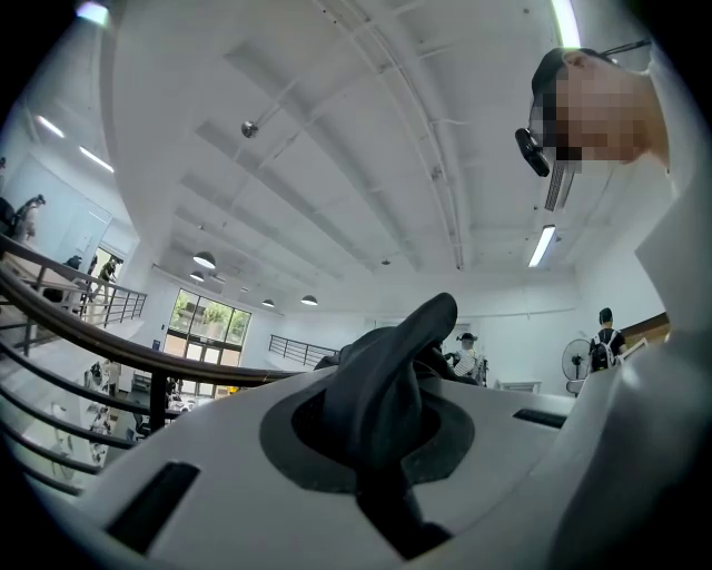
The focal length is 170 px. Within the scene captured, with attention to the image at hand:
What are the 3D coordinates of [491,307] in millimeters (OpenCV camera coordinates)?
(3218, 576, 3387)

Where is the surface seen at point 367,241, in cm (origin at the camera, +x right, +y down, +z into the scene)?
(27.2, -107.3, 412.3)

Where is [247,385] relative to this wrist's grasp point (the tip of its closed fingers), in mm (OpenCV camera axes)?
(-428, 339, 412)

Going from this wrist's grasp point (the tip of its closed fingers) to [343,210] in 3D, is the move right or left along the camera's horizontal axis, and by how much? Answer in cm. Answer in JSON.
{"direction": "left", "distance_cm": 28.4}

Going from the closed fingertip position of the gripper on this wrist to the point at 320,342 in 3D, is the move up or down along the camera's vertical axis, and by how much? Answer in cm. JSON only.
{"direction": "down", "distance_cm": 207.2}

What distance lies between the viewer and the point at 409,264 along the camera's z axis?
15.064 ft

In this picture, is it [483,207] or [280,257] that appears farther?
[280,257]

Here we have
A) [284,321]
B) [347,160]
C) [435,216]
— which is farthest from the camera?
[284,321]

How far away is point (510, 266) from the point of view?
10.903 ft

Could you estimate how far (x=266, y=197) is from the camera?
117.91 inches

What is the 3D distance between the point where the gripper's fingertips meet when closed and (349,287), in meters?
5.866

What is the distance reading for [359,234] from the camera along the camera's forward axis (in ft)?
12.910

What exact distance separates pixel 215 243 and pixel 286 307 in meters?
4.074

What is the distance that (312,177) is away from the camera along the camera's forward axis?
2.565m

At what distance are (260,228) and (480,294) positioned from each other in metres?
5.713

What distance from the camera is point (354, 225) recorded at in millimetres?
3642

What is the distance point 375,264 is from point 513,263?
3.762 m

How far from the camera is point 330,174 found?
2.456 meters

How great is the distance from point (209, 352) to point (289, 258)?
5513 mm

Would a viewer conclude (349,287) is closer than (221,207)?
No

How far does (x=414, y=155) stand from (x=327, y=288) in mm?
5386

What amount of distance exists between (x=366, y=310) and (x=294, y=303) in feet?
12.009

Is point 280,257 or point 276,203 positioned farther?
point 280,257

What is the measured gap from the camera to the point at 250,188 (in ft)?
9.077

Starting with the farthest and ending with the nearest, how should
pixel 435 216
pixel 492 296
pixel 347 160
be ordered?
1. pixel 492 296
2. pixel 435 216
3. pixel 347 160

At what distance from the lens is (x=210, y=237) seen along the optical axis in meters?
4.019

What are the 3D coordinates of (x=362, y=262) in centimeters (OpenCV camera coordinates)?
(15.4, -62.8, 482.6)
